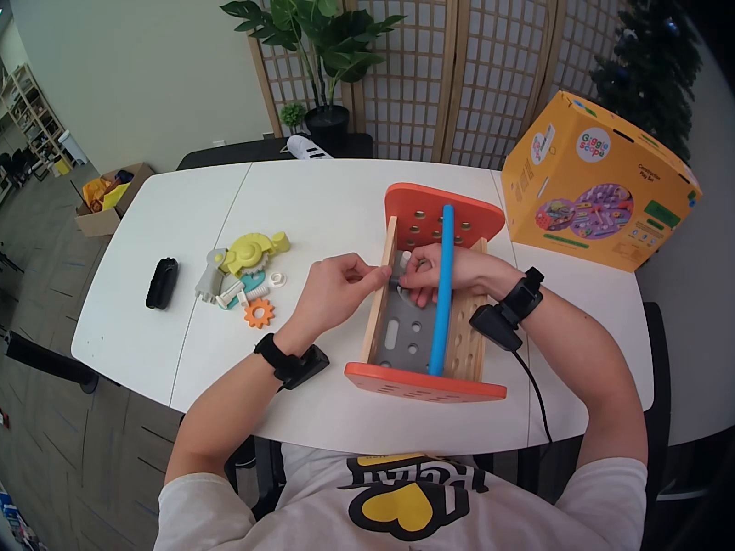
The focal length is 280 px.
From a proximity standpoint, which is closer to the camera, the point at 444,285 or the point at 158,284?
the point at 444,285

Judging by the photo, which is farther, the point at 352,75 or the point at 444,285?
the point at 352,75

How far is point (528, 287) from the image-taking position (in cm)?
28.7

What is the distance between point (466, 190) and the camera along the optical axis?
0.598 meters

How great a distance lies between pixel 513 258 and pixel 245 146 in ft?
4.642

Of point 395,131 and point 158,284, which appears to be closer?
point 158,284

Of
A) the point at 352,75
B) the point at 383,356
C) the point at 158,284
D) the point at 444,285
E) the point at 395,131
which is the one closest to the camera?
the point at 444,285

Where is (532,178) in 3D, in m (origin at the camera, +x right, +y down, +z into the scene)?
(0.301, -0.170, 0.422)

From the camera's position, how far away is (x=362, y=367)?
0.256 meters

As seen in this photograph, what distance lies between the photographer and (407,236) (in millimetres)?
440

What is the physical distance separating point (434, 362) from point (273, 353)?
17.9 centimetres

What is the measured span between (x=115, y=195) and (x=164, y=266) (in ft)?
4.720

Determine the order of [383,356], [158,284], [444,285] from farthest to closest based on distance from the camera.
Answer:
[158,284], [383,356], [444,285]

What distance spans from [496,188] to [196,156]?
4.703ft

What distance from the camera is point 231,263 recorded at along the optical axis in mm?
465

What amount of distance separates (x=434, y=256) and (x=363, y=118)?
3.357 ft

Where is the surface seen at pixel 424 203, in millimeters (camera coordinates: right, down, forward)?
(81, -100, 384)

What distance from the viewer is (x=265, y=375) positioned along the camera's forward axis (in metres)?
0.300

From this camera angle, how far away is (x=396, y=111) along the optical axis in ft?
3.545

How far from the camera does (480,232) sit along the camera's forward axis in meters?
0.399

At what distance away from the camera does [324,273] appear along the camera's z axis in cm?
33.5

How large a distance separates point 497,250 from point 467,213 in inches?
7.59

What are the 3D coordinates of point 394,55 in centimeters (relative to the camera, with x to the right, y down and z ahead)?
(13.0, -85.1, 85.2)
